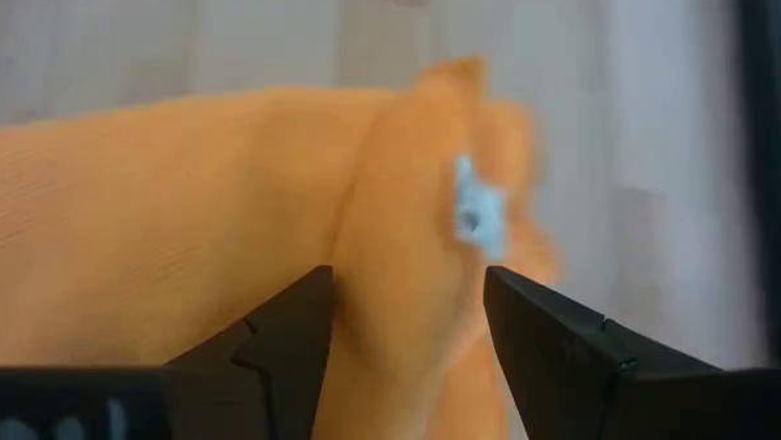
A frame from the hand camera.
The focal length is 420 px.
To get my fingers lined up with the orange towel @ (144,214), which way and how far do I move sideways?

Left by 2.6in

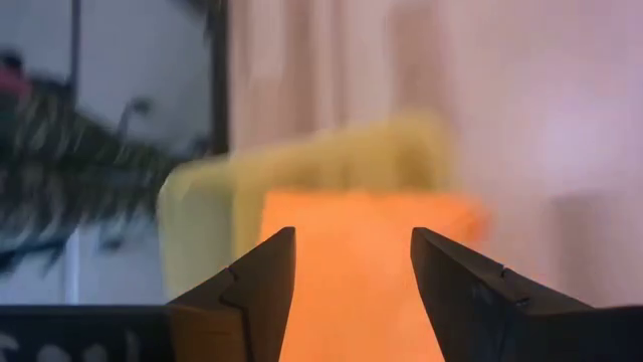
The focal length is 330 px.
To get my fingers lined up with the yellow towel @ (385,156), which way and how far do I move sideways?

Right by 1.3in

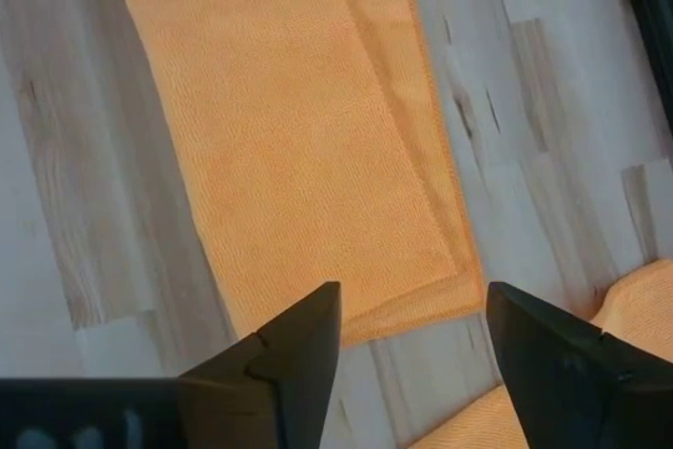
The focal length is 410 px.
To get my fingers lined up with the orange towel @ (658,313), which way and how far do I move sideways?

Right by 6.9in

